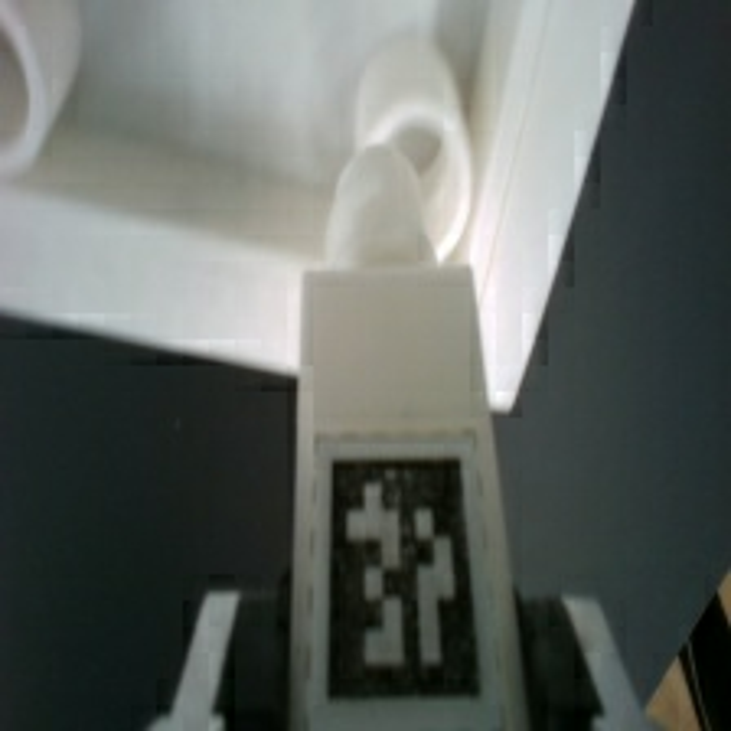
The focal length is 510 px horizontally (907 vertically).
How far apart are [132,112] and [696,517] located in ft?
0.871

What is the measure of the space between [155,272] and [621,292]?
0.551 feet

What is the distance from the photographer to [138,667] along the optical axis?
284 millimetres

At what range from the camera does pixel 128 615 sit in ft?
0.874

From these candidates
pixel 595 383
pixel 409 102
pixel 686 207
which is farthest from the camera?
pixel 595 383

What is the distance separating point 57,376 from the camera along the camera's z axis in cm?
20.6

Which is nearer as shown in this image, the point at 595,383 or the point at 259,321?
the point at 259,321

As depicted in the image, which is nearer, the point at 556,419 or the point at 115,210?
the point at 115,210

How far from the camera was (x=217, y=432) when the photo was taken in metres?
0.220

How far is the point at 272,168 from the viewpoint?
6.86 inches

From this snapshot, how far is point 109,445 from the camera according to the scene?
0.221 meters

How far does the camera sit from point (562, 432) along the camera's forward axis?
0.227 metres

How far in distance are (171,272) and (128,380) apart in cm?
6.5

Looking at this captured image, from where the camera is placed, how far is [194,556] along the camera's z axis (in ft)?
0.821

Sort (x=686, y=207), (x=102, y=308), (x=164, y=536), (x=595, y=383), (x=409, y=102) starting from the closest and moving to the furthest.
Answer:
(x=409, y=102), (x=102, y=308), (x=686, y=207), (x=595, y=383), (x=164, y=536)

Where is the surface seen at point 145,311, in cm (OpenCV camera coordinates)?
(-7.1, -0.9, 16.2)

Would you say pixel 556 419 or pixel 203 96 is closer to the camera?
pixel 203 96

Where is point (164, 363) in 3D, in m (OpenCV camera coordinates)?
(-0.082, 0.001, 0.205)

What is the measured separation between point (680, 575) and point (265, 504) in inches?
8.42

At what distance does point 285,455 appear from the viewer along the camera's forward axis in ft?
0.741

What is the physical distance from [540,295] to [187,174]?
4.49 inches

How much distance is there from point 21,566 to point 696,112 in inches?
12.03

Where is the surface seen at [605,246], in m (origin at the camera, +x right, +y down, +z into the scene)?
(0.087, -0.024, 0.191)
